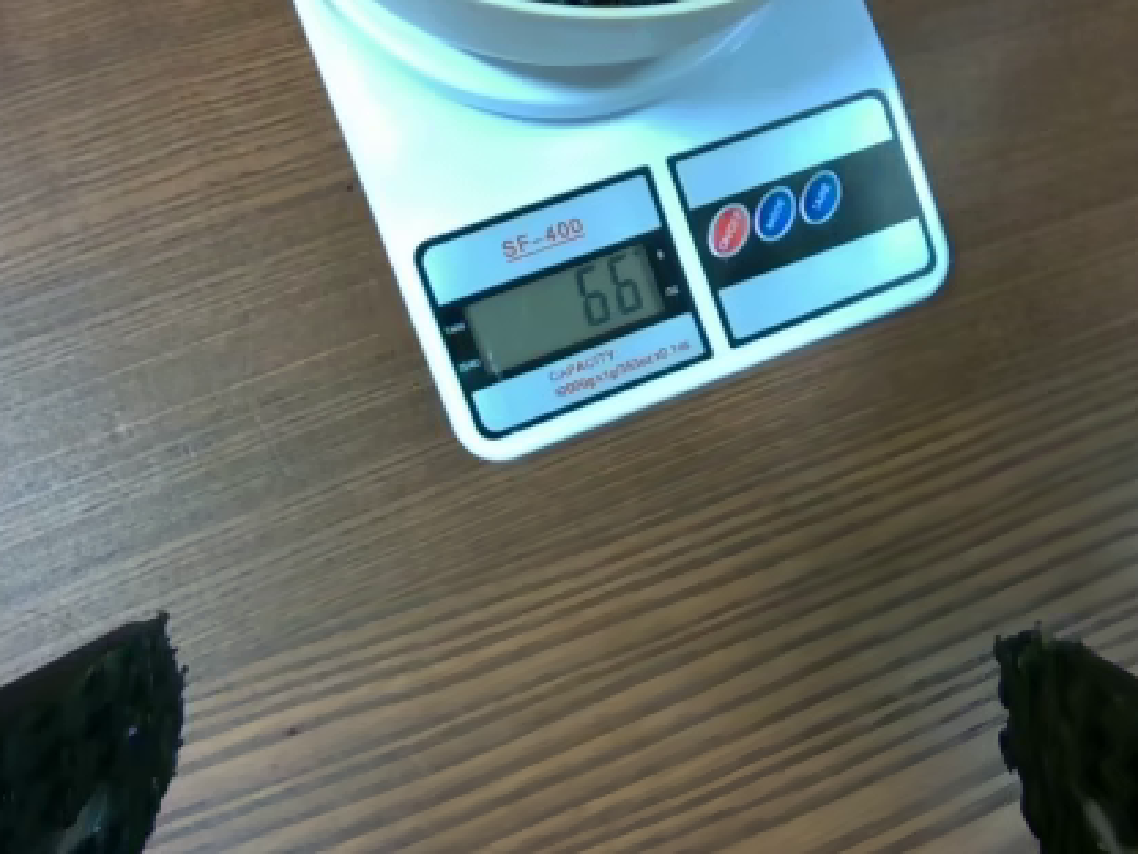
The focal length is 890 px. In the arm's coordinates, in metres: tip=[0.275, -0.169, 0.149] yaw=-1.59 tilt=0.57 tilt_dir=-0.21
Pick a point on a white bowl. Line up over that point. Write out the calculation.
White bowl: at (630, 42)
Where the gripper would land: (539, 536)
Gap right in the picture ≈ 0.012 m
Gap up in the picture ≈ 0.106 m
Picture right, in the arm's axes = (cos(yaw), sin(yaw)) = (cos(-1.59), sin(-1.59)) = (-0.019, -1.000)
Picture up, in the arm's axes = (-sin(yaw), cos(yaw)) = (1.000, -0.019)
Move = gap right · picture right + gap up · picture up = 0.012 · (-0.019, -1.000) + 0.106 · (1.000, -0.019) = (0.106, -0.014) m
Goal = tip + move = (0.275, -0.169) + (0.106, -0.014) = (0.381, -0.183) m
Length of the move = √(0.106² + (-0.014)²) = 0.107 m
Lined up before moving (within 0.02 m)? 0.107 ≥ 0.02, so no
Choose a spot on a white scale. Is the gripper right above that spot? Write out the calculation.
White scale: at (655, 220)
Where the gripper would land: (539, 536)
Gap right in the picture ≈ 0.028 m
Gap up in the picture ≈ 0.088 m
Picture right, in the arm's axes = (cos(yaw), sin(yaw)) = (cos(-1.59), sin(-1.59)) = (-0.019, -1.000)
Picture up, in the arm's axes = (-sin(yaw), cos(yaw)) = (1.000, -0.019)
Move = gap right · picture right + gap up · picture up = 0.028 · (-0.019, -1.000) + 0.088 · (1.000, -0.019) = (0.087, -0.030) m
Goal = tip + move = (0.275, -0.169) + (0.087, -0.030) = (0.362, -0.199) m
Length of the move = √(0.087² + (-0.030)²) = 0.092 m
Lined up (within 0.02 m)? 0.092 ≥ 0.02, so no
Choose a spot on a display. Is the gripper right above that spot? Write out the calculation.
Display: at (594, 296)
Where the gripper would land: (539, 536)
Gap right in the picture ≈ 0.013 m
Gap up in the picture ≈ 0.066 m
Picture right, in the arm's axes = (cos(yaw), sin(yaw)) = (cos(-1.59), sin(-1.59)) = (-0.019, -1.000)
Picture up, in the arm's axes = (-sin(yaw), cos(yaw)) = (1.000, -0.019)
Move = gap right · picture right + gap up · picture up = 0.013 · (-0.019, -1.000) + 0.066 · (1.000, -0.019) = (0.066, -0.014) m
Goal = tip + move = (0.275, -0.169) + (0.066, -0.014) = (0.341, -0.183) m
Length of the move = √(0.066² + (-0.014)²) = 0.067 m
Lined up (within 0.02 m)? 0.067 ≥ 0.02, so no
